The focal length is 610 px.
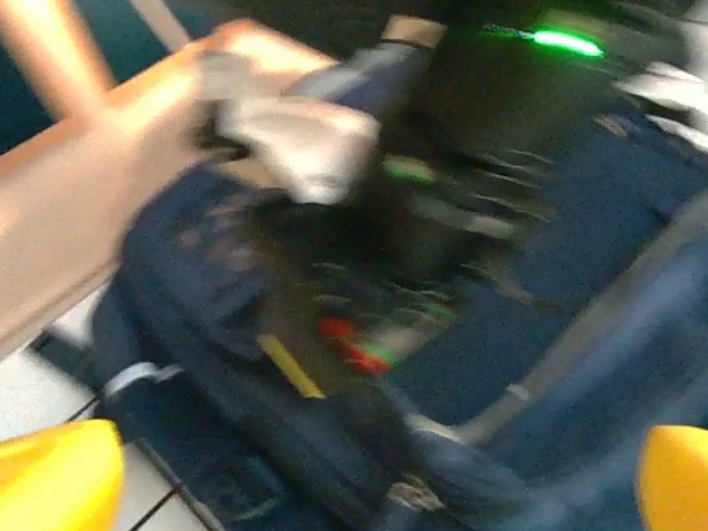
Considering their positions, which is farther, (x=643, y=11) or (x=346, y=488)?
(x=346, y=488)

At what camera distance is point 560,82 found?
0.150 metres

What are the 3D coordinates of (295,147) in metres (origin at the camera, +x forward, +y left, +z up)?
(0.225, 0.022, 0.044)

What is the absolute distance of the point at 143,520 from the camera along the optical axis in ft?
1.142

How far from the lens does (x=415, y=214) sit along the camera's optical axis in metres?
0.187

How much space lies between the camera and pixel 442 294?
0.205 metres

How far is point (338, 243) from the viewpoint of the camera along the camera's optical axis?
208 millimetres

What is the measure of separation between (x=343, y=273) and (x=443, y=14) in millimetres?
86

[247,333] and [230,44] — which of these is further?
[230,44]

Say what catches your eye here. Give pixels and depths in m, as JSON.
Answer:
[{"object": "marker pen", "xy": [355, 346], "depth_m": 0.194}, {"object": "backpack", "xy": [622, 324], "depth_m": 0.263}]

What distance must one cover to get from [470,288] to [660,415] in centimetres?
10.1

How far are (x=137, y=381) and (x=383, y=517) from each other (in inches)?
6.22

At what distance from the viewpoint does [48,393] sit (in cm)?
43.0

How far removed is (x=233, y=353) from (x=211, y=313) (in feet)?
0.100

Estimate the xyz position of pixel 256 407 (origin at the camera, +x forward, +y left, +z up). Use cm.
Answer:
(30.4, 4.7, -6.9)

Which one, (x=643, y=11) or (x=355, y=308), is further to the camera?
(x=355, y=308)

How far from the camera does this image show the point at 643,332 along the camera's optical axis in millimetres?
261

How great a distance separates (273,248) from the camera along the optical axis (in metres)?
0.202
